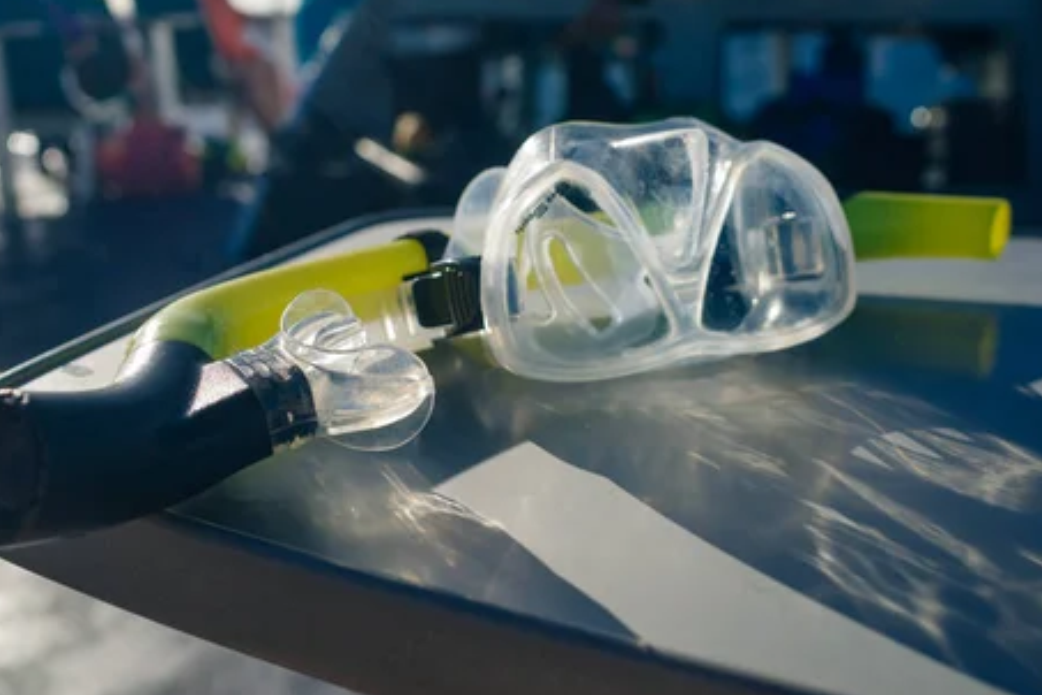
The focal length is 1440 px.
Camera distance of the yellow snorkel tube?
46.2 cm
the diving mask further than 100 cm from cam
Nope
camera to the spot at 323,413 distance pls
47.2 cm
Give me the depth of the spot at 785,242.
62.4 cm
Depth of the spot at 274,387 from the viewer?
45.8 cm
